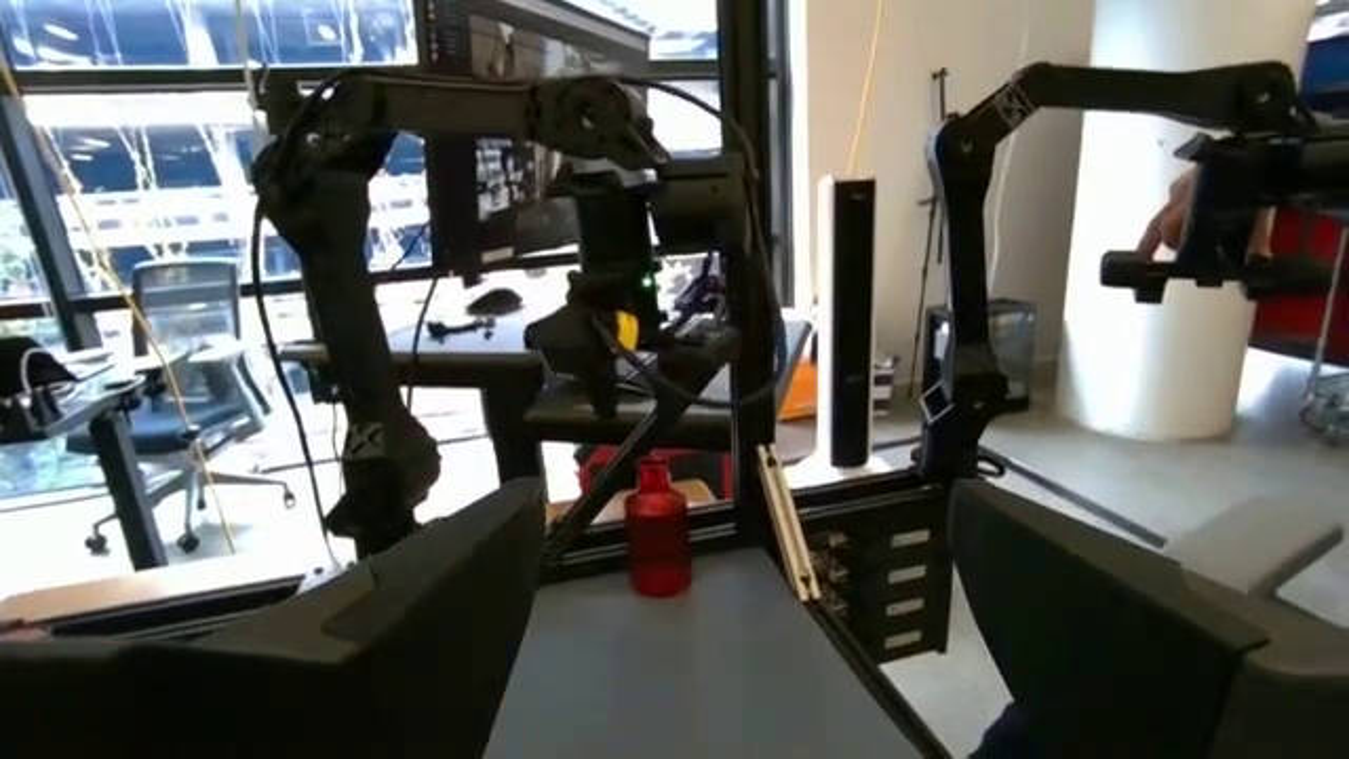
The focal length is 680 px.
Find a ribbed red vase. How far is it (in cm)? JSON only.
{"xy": [656, 526], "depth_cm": 62.0}
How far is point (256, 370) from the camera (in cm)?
279.3
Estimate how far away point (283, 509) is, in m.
2.72
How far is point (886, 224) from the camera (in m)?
3.61
